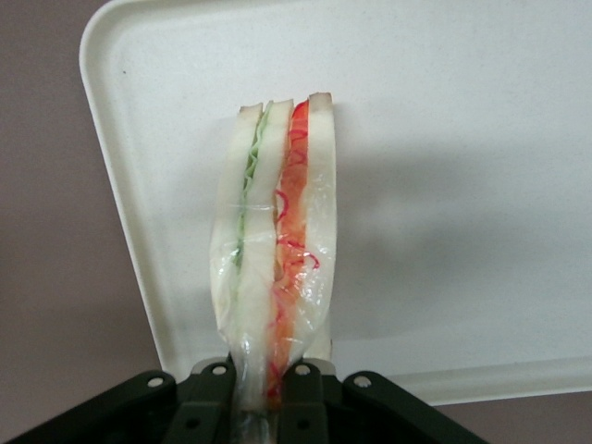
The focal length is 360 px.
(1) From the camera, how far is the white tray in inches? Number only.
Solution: 9
